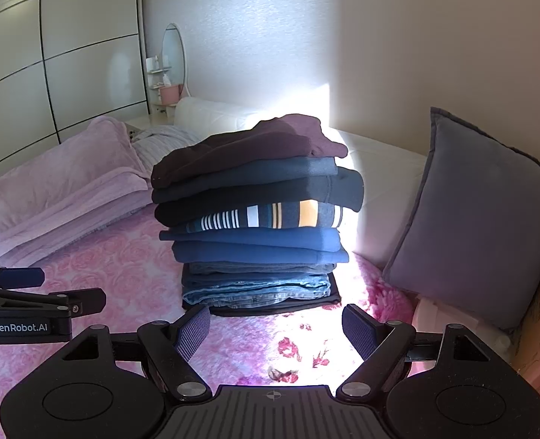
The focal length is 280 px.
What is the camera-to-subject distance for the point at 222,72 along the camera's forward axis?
1267 millimetres

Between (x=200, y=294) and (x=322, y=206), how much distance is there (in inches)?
13.07

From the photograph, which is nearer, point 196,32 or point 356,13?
point 356,13

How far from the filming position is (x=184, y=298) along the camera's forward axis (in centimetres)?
59.1

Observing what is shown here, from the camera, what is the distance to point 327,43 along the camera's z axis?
2.630 ft

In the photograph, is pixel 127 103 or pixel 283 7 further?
pixel 127 103

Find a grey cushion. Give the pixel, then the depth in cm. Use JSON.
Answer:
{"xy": [488, 221], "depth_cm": 46.2}

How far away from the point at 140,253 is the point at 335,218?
0.635 meters

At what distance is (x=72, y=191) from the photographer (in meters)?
0.801

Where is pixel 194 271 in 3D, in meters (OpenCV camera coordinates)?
(-0.161, 0.109, 0.573)

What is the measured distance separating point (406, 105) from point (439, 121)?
20.8 centimetres

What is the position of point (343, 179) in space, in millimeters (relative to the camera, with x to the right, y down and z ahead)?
(129, -71, 481)

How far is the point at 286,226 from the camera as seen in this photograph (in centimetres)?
51.7

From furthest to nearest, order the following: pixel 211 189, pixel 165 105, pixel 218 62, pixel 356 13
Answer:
pixel 165 105, pixel 218 62, pixel 356 13, pixel 211 189

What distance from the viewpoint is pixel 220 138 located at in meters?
0.592

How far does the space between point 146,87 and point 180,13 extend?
791 mm

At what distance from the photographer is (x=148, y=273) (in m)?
0.757

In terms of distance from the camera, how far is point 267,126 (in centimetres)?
56.9
